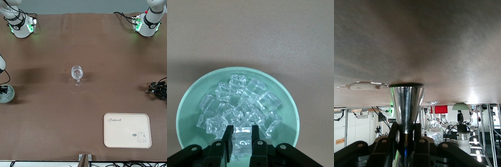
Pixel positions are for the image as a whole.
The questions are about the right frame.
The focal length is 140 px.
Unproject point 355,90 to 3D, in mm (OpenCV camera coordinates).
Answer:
(-77, 8, 166)

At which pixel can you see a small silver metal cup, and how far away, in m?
[406, 102], 0.133 m

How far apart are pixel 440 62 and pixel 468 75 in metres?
0.045

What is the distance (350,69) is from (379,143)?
6.8 cm

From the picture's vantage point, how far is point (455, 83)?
0.154 m

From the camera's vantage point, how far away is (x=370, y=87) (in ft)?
0.472

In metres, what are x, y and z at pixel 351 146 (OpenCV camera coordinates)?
(-0.054, 0.051, 0.107)

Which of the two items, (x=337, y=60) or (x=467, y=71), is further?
(x=467, y=71)

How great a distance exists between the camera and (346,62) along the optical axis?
0.238ft

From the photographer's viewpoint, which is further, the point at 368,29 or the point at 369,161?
the point at 369,161

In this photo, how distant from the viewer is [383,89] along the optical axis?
16.9cm

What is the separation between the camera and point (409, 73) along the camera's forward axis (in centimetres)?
10.0

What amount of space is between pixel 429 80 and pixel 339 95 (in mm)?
165

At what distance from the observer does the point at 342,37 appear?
0.158ft

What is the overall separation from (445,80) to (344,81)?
93 millimetres

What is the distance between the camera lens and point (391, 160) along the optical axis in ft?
0.398

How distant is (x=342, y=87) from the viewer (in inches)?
5.73

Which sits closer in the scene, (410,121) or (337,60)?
(337,60)
